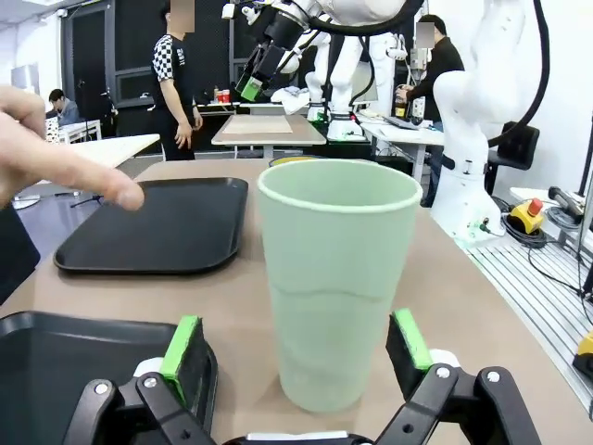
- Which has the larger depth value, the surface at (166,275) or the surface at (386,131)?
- the surface at (386,131)
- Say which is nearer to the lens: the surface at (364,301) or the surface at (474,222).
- the surface at (364,301)
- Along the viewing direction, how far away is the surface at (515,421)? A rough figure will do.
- 7 centimeters
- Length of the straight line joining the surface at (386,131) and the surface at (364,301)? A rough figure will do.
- 196 centimeters
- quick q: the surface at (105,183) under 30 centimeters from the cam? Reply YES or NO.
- YES
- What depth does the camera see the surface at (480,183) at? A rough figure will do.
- 71 centimeters
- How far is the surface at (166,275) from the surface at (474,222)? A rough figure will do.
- 69 centimeters
